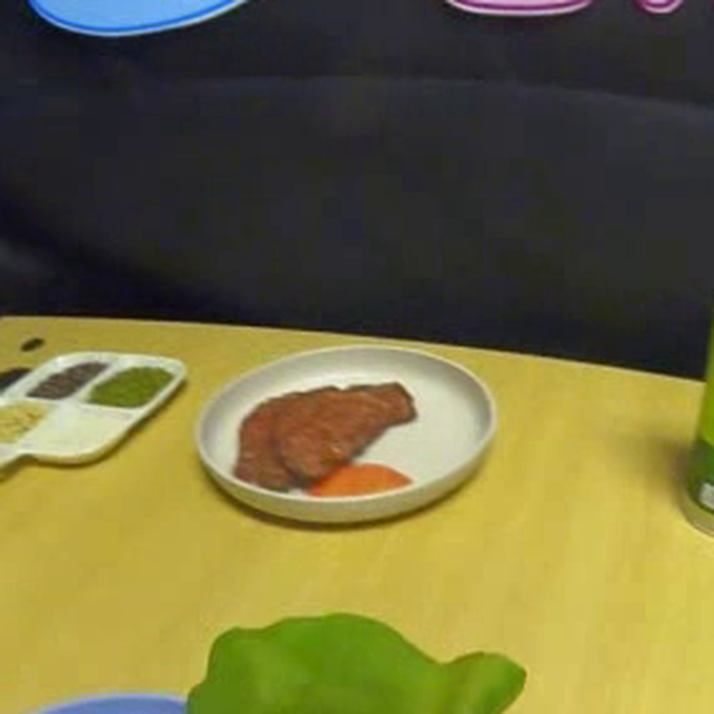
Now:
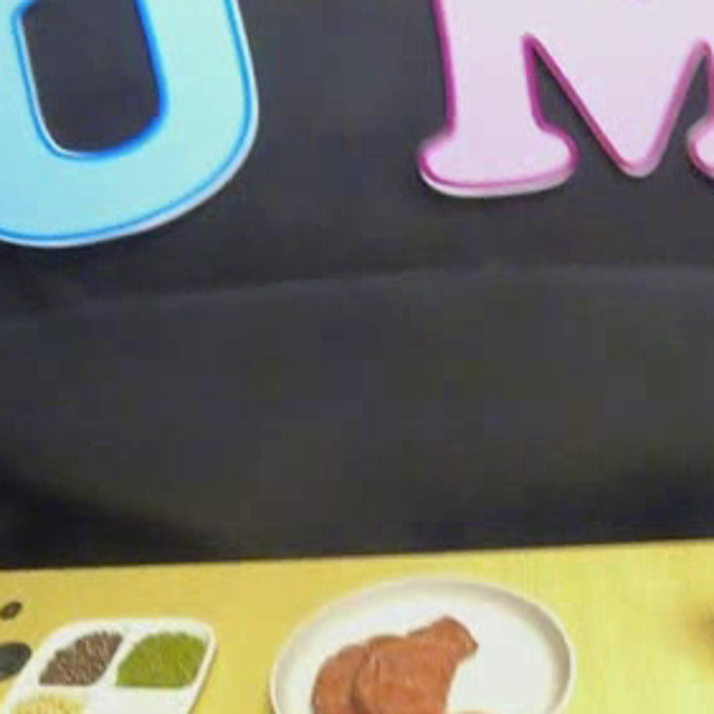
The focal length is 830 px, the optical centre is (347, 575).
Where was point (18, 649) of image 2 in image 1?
[21, 371]
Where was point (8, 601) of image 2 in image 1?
[33, 338]
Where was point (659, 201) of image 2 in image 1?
[684, 44]
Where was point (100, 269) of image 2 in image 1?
[153, 61]
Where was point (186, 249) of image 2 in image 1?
[227, 47]
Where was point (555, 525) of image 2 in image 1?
[548, 341]
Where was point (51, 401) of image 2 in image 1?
[102, 172]
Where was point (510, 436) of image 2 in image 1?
[511, 244]
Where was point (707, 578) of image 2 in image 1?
[672, 406]
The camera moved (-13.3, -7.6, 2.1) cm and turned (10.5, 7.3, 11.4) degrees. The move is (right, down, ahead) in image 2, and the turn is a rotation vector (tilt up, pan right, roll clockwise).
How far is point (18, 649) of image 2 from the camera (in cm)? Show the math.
Same point in image 1: (21, 371)
Lens distortion: too large to triangulate
Depth: about 65.6 cm
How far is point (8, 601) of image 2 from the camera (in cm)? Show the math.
Same point in image 1: (33, 338)
Lens distortion: too large to triangulate
Depth: about 73.6 cm
